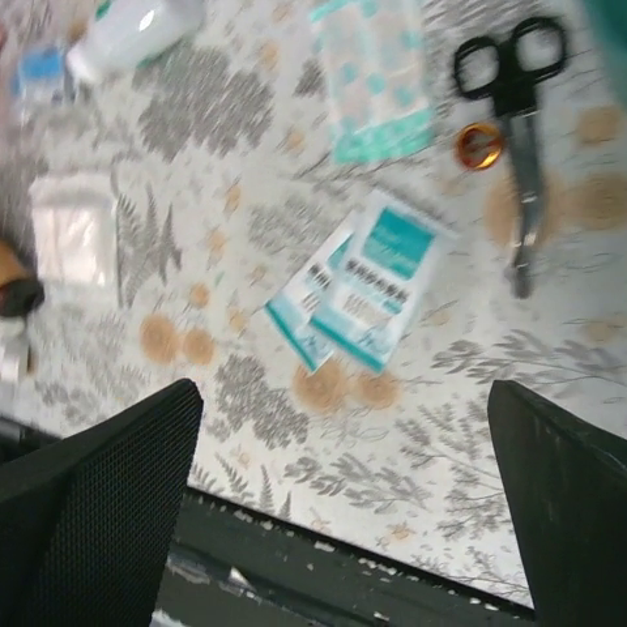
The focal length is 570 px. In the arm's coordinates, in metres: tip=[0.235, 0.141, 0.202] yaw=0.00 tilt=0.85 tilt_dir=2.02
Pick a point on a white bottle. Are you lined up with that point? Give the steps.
White bottle: at (136, 26)
Going straight down, the gripper lands at: (503, 309)
Gap right in the picture ≈ -0.229 m
Gap up in the picture ≈ 0.179 m
Picture right, in the arm's axes = (cos(yaw), sin(yaw)) = (cos(0.00), sin(0.00)) = (1.000, 0.000)
Picture up, in the arm's axes = (-sin(yaw), cos(yaw)) = (0.000, 1.000)
Move = gap right × picture right + gap up × picture up = -0.229 × (1.000, 0.000) + 0.179 × (0.000, 1.000) = (-0.229, 0.179) m
New position = tip + move = (0.235, 0.141) + (-0.229, 0.179) = (0.006, 0.320) m
Length of the move = √((-0.229)² + 0.179²) = 0.291 m
Lined up (within 0.02 m)? 0.291 ≥ 0.02, so no
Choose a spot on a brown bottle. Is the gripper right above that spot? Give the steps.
Brown bottle: at (1, 281)
Going straight down, the gripper lands at: (503, 309)
Gap right in the picture ≈ -0.398 m
Gap up in the picture ≈ 0.011 m
Picture right, in the arm's axes = (cos(yaw), sin(yaw)) = (cos(0.00), sin(0.00)) = (1.000, 0.000)
Picture up, in the arm's axes = (-sin(yaw), cos(yaw)) = (0.000, 1.000)
Move = gap right × picture right + gap up × picture up = -0.398 × (1.000, 0.000) + 0.011 × (0.000, 1.000) = (-0.398, 0.011) m
New position = tip + move = (0.235, 0.141) + (-0.398, 0.011) = (-0.163, 0.152) m
Length of the move = √((-0.398)² + 0.011²) = 0.398 m
Lined up (within 0.02 m)? 0.398 ≥ 0.02, so no
